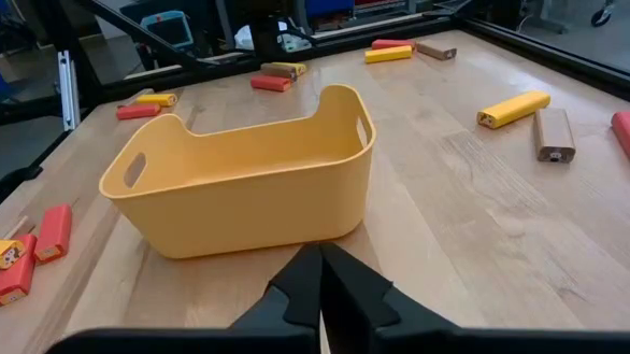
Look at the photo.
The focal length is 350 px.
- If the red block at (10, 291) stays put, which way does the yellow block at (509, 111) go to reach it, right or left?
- left
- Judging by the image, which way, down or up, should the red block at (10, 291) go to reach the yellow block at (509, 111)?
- up
